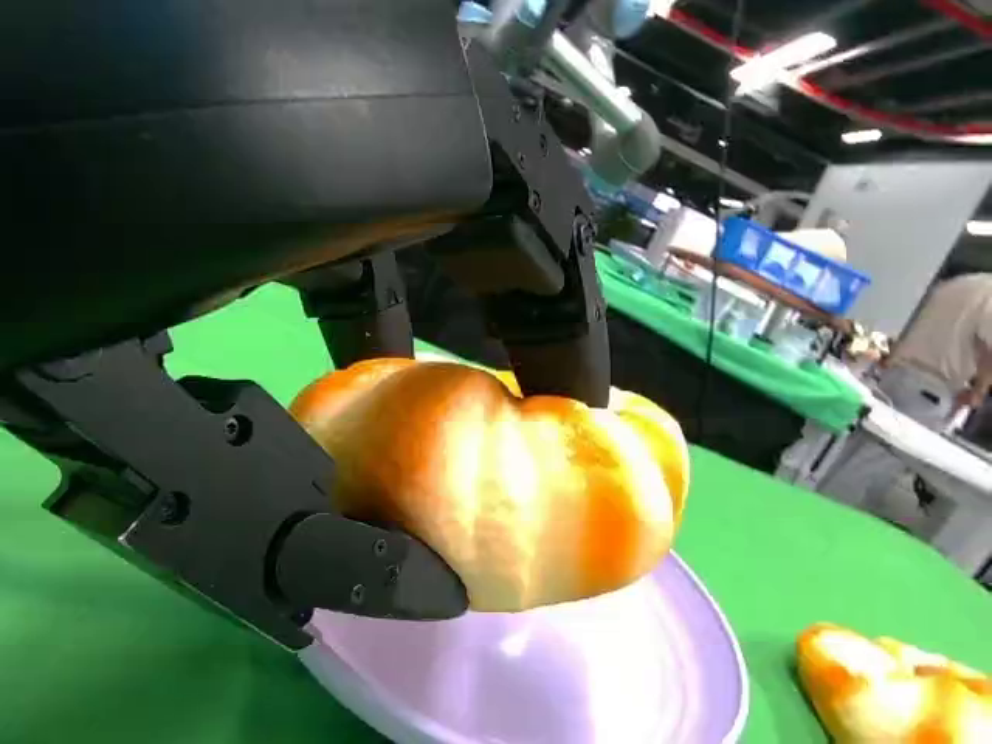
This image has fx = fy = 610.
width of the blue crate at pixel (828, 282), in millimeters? 64
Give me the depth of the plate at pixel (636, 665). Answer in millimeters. 226
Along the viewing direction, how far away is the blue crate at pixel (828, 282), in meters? 0.922
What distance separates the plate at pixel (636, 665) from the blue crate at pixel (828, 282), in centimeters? 86.1
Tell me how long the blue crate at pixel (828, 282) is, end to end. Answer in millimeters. 223
